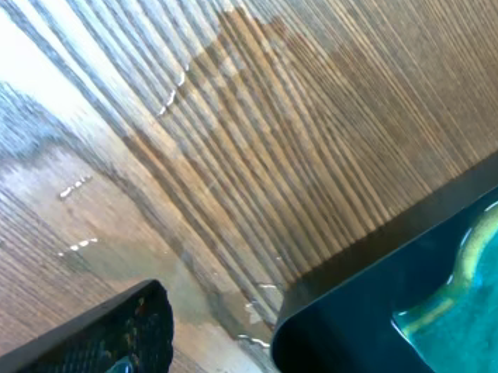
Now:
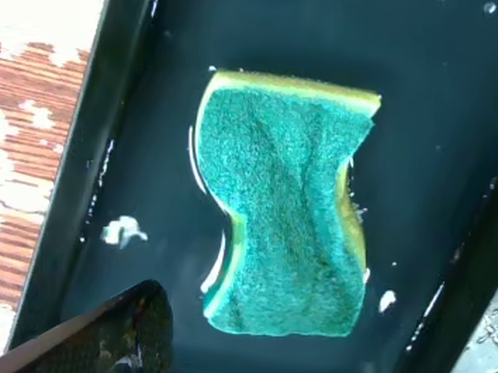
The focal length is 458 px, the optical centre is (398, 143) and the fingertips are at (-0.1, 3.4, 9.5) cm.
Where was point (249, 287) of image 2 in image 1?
[446, 329]
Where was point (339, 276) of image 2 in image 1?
[491, 354]
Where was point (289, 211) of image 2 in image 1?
out of view
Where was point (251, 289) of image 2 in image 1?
[446, 331]
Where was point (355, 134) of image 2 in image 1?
out of view
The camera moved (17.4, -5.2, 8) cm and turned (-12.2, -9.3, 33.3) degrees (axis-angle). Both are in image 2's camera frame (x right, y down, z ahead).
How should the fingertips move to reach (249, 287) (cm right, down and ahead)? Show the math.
In image 1: (446, 329)
Lens distortion: small
With the camera's turn undone = (446, 329) rotated by (12.2, 9.3, -33.3) degrees = (583, 157)
Parallax in x = 583 − 249 = 334 px
Pixels from centre = 583 − 398 = 185 px
Depth = (focal length × move right − pixels from centre × move ahead) ÷ parallax = (458 × 17.4 − 185 × 8) ÷ 334 = (7969.2 − 1480) ÷ 334 = 6489.2 ÷ 334 = 19.4 cm
Right of the camera = (x − centre x) × depth ÷ focal length = (249 − 398) × 19.4 ÷ 458 = -6.3 cm
Down from the camera = (y − centre y) × depth ÷ focal length = (287 − 143) × 19.4 ÷ 458 = 6.1 cm
From the fingertips = (right, down, depth) − fingertips = (-6.3, 6.1, 19.4) − (-0.1, 3.4, 9.5) = (-6.2, 2.7, 9.9) cm
Would closing now pinch that exact spot? no
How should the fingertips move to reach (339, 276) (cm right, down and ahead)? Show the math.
In image 1: (491, 354)
Lens distortion: small
With the camera's turn undone = (491, 354) rotated by (12.2, 9.3, -33.3) degrees = (636, 154)
Parallax in x = 636 − 339 = 297 px
Pixels from centre = 636 − 398 = 238 px
Depth = (focal length × move right − pixels from centre × move ahead) ÷ parallax = (458 × 17.4 − 238 × 8) ÷ 297 = (7969.2 − 1904) ÷ 297 = 6065.2 ÷ 297 = 20.4 cm
Right of the camera = (x − centre x) × depth ÷ focal length = (339 − 398) × 20.4 ÷ 458 = -2.6 cm
Down from the camera = (y − centre y) × depth ÷ focal length = (276 − 143) × 20.4 ÷ 458 = 5.9 cm
From the fingertips = (right, down, depth) − fingertips = (-2.6, 5.9, 20.4) − (-0.1, 3.4, 9.5) = (-2.5, 2.5, 10.9) cm
Would closing now pinch that exact spot? no
